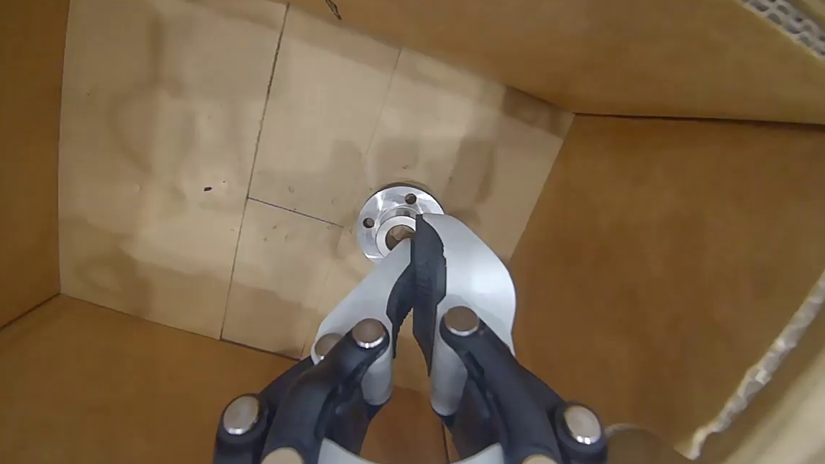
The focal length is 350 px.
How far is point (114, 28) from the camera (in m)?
0.17
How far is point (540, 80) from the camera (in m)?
0.16
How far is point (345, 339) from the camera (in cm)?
8.5
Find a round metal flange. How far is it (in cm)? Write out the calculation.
Pixel: (385, 218)
Edges: (358, 241), (425, 191)
Size in pixels = √((425 − 358)² + (241 − 191)²) = 84 px
Real size ≈ 5.1 cm
Distance = focal length × real size ÷ size in pixels = 350 × 5.1 ÷ 84 = 21.2 cm
